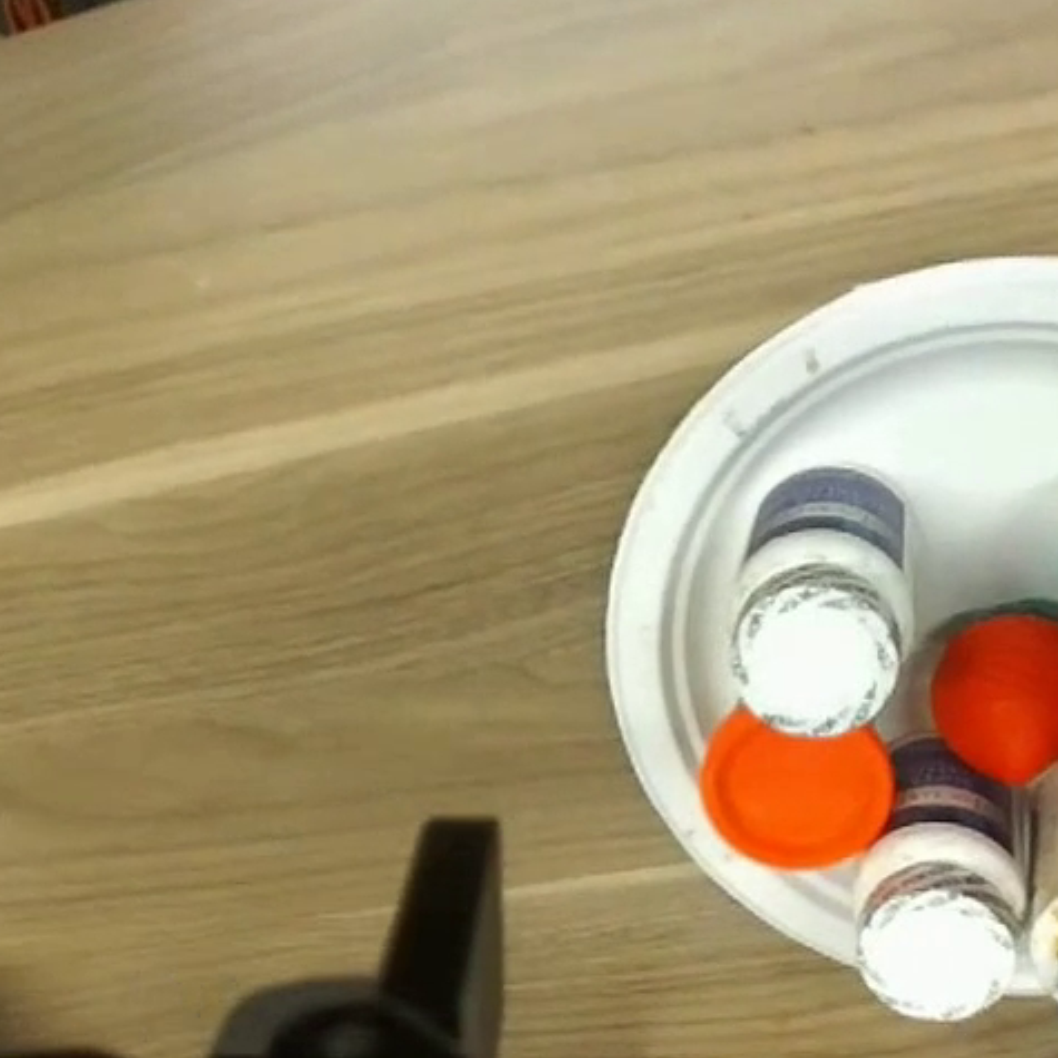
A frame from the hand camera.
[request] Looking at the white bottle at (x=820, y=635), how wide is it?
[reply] 4.1cm
